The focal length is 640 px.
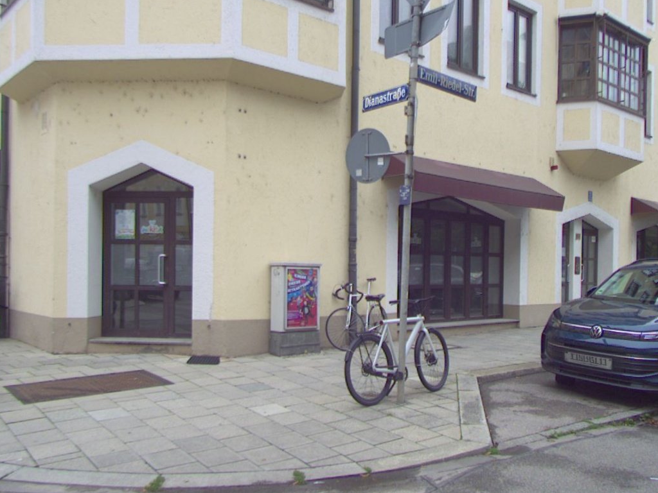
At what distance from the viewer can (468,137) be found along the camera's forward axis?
12.8 meters

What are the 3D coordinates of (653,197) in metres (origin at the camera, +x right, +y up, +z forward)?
(9.46, 1.38, 18.71)

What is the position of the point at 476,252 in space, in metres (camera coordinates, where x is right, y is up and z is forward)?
(3.14, -0.13, 13.63)

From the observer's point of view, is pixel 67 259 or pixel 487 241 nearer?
pixel 67 259

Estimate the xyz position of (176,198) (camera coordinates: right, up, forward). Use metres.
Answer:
(-2.29, 0.70, 9.59)

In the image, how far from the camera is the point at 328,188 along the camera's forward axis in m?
10.4

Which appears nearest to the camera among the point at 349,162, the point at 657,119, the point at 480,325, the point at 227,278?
the point at 349,162

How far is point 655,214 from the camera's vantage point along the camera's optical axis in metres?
18.7

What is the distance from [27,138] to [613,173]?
13659 millimetres

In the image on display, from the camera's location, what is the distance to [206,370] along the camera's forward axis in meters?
7.96

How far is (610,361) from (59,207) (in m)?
7.64

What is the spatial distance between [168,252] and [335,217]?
2736 mm

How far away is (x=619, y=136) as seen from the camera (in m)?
15.4

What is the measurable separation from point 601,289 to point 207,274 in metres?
5.53

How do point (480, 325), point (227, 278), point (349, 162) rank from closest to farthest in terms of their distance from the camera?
point (349, 162) → point (227, 278) → point (480, 325)

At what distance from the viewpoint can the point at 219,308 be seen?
9.08m

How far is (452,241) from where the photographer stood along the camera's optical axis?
15657 millimetres

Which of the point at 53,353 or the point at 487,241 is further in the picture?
the point at 487,241

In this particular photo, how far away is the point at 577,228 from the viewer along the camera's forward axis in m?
16.2

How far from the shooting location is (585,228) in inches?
649

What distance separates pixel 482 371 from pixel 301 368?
245cm

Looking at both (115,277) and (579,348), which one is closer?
(579,348)

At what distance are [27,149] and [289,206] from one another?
4386 mm
